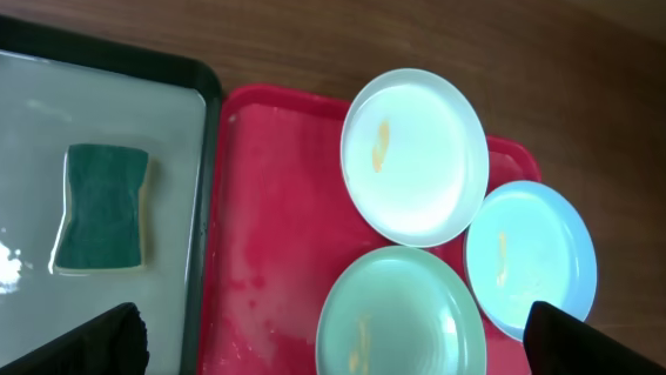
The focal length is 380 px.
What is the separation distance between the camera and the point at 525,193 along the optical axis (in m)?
0.456

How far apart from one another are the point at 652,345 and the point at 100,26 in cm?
77.2

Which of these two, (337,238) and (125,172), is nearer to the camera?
(125,172)

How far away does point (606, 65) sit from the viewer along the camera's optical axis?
62.8cm

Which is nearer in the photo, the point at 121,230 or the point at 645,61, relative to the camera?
the point at 121,230

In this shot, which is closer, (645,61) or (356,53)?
(356,53)

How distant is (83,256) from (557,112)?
1.961 feet

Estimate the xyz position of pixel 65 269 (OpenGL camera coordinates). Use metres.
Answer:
(-0.184, -0.056, -0.260)

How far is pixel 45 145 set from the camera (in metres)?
0.289

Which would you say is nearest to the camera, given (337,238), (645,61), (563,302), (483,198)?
(337,238)

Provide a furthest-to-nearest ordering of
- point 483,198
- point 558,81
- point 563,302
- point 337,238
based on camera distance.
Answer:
point 558,81 > point 563,302 > point 483,198 > point 337,238

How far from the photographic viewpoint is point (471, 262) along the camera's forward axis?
42.1 centimetres

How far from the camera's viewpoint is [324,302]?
0.341 meters

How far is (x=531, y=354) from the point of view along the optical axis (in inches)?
3.64

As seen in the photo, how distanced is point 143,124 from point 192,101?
45 millimetres

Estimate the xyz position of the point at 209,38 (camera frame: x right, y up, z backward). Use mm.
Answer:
(-117, 142, -363)

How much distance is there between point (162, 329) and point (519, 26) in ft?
1.953

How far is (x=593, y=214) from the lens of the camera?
1.757ft

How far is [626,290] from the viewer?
53.1cm

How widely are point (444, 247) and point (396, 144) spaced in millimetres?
125

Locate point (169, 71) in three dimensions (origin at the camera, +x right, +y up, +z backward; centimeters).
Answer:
(-13.6, 9.7, -31.8)

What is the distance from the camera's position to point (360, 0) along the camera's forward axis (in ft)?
1.463

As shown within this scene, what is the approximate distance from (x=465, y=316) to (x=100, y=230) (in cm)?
34.3
